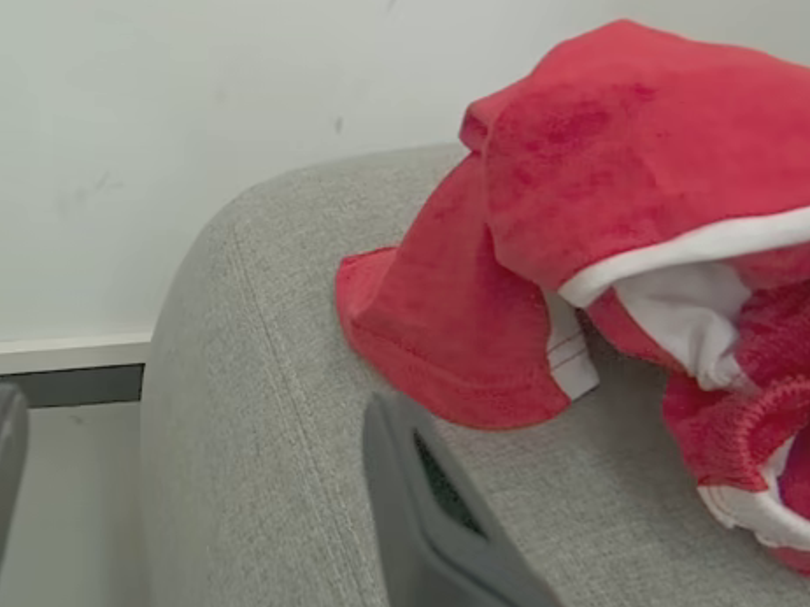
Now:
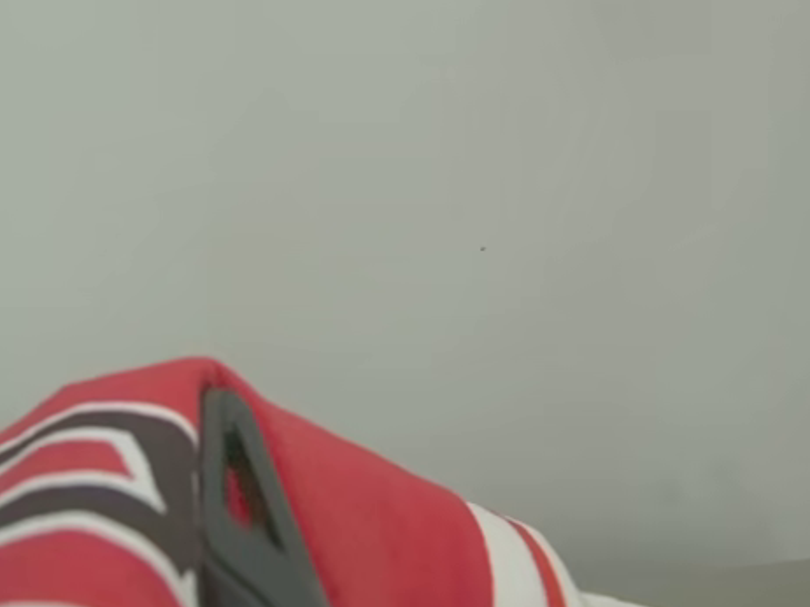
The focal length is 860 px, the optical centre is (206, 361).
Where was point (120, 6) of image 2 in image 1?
out of view
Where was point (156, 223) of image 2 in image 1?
out of view
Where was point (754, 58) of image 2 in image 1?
out of view
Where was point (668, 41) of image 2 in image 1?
out of view
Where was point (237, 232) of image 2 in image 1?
out of view
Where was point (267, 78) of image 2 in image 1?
out of view
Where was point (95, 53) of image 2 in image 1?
out of view
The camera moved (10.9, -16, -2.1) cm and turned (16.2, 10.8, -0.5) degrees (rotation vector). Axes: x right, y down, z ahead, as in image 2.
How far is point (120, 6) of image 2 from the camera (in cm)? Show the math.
Match in image 1: out of view, so can't triangulate
Estimated depth ≈ 54.8 cm
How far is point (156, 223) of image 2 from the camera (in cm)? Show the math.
Match in image 1: out of view, so can't triangulate
Estimated depth ≈ 60.9 cm
